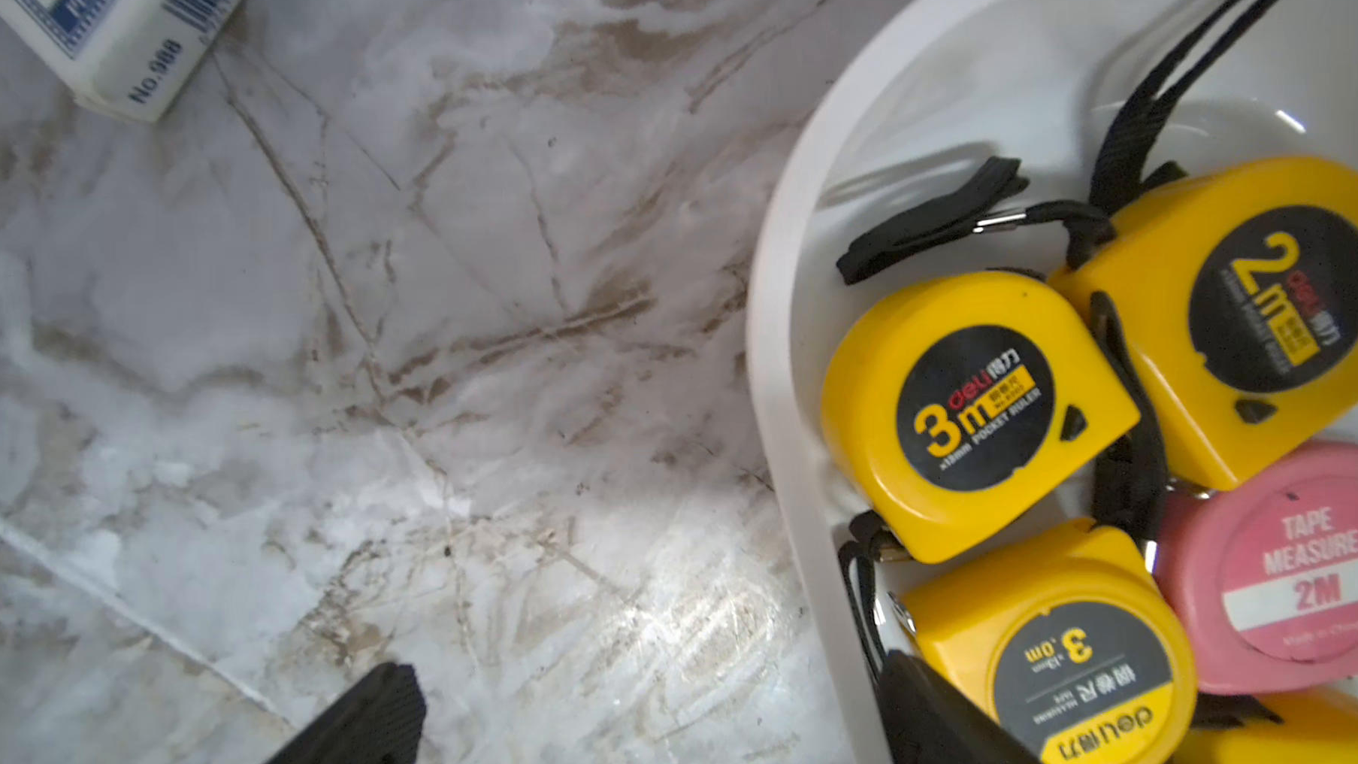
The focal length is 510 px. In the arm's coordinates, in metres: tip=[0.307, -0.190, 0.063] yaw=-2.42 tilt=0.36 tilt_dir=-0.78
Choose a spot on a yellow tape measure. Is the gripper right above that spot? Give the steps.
Yellow tape measure: pixel (1051, 632)
Spot straight below the gripper: (653, 563)
Offset right in the picture ≈ 0.091 m
Offset up in the picture ≈ -0.001 m
Picture right, in the arm's axes = (cos(yaw), sin(yaw)) = (cos(-2.42), sin(-2.42)) = (-0.751, -0.661)
Picture up, in the arm's axes = (-sin(yaw), cos(yaw)) = (0.661, -0.751)
Move = offset right * picture right + offset up * picture up = 0.091 * (-0.751, -0.661) + (-0.001) * (0.661, -0.751) = (-0.069, -0.059) m
Goal = tip + move = (0.307, -0.190) + (-0.069, -0.059) = (0.238, -0.249) m
Length of the move = sqrt((-0.069)^2 + (-0.059)^2) = 0.091 m
Lined up (within 0.02 m)? 0.091 >= 0.02, so no
